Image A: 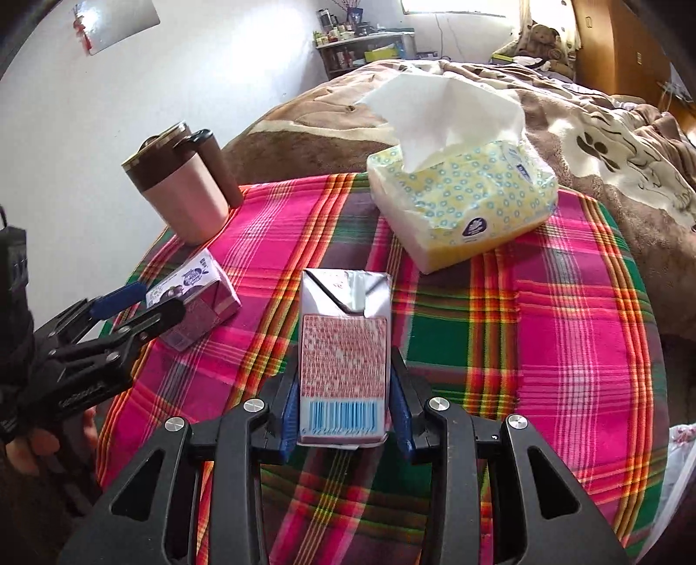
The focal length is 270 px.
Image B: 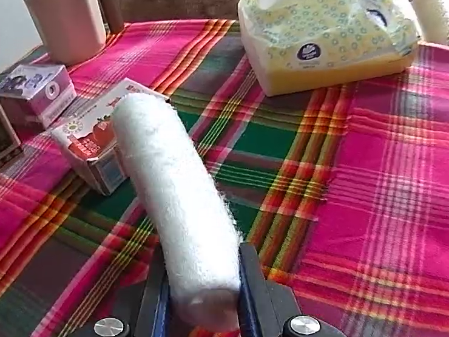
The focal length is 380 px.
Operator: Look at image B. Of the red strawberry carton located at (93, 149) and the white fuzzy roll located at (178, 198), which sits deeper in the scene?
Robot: the red strawberry carton
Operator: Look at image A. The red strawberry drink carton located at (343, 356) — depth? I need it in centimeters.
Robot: approx. 9.5 centimetres
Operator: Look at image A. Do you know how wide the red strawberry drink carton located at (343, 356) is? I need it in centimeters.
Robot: approx. 3.3 centimetres
